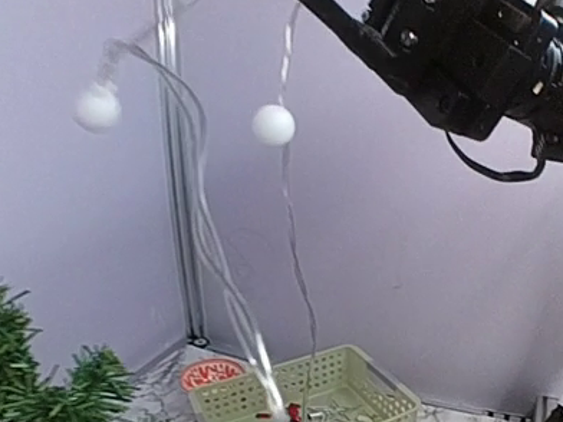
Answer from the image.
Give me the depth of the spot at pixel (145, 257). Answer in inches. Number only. 36.5
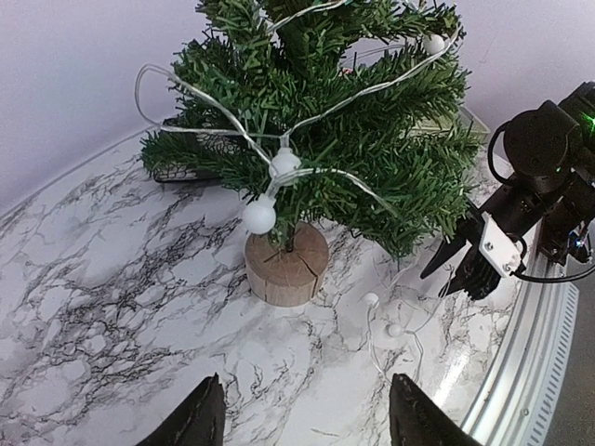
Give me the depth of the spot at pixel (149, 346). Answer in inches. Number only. 11.9
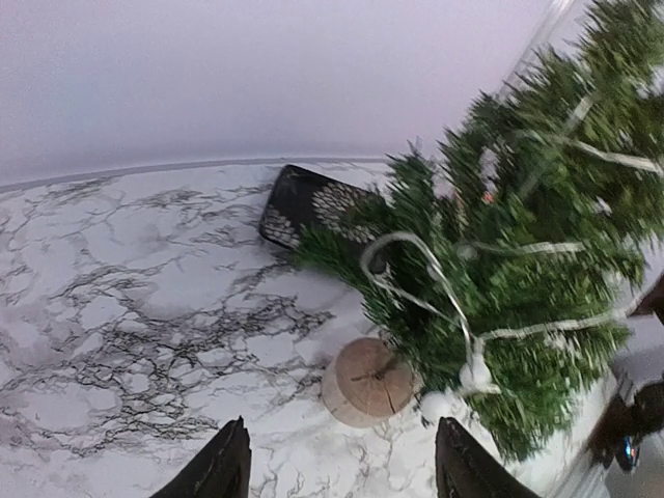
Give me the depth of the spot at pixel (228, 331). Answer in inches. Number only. 15.1
